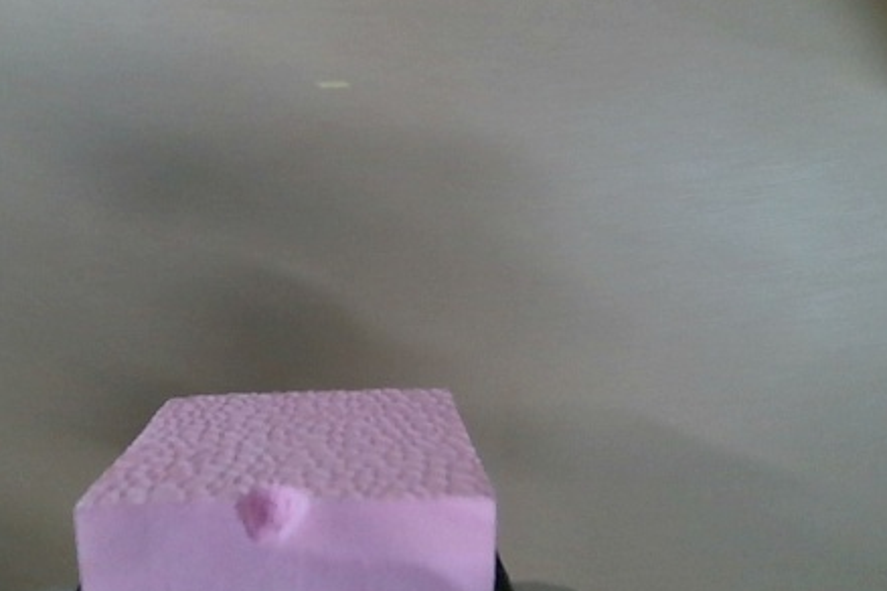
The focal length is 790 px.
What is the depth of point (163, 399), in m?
0.28
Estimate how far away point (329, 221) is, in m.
0.26
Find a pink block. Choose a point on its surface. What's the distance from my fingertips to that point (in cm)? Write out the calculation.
Where the fingertips would meet: pixel (307, 533), depth ≈ 16.4 cm
Pink block: pixel (284, 549), depth ≈ 11.1 cm
Ahead = object depth − fingertip depth = 11.1 − 16.4 = -5.3 cm
Right of the fingertips ≈ 0.0 cm
Down from the fingertips ≈ -1.7 cm
Straight-line distance = √(ahead² + right² + down²) = √((-5.3)² + 0.0² + (-1.7)²) = 5.6 cm
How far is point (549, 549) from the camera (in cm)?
26.0
